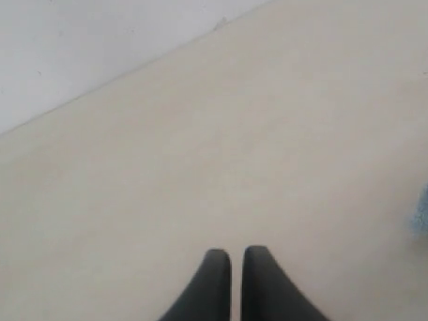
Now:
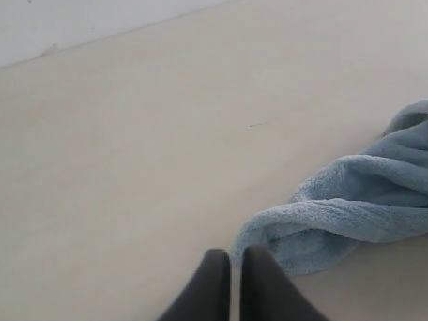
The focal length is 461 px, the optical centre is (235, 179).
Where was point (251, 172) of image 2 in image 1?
out of view
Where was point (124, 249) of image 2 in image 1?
[307, 202]
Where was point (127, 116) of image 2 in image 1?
[296, 78]
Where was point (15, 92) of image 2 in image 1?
[197, 67]
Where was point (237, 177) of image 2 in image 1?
[415, 128]
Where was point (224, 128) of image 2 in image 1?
[396, 78]
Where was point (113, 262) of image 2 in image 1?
[298, 214]
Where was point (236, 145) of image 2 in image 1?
[411, 95]
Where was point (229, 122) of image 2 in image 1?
[401, 71]
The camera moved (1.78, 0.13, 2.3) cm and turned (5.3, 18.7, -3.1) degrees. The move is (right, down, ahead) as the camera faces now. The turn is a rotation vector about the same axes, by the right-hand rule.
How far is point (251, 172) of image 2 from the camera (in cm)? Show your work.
In image 1: out of view, so can't triangulate
Depth ≈ 43.5 cm
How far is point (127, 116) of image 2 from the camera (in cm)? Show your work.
In image 1: (296, 78)
Lens distortion: small
With the camera's turn undone = (296, 78) rotated by (-5.3, -18.7, 3.1) degrees = (148, 121)
Shift in x = 148 − 127 = 21 px
Pixels from centre = 148 − 235 = -87 px
Depth = (focal length × move right − pixels from centre × move ahead) ÷ shift = (461 × 1.78 − (-87) × 2.3) ÷ 21 = (820.58 − (-200.1)) ÷ 21 = 1020.68 ÷ 21 = 48.6 cm
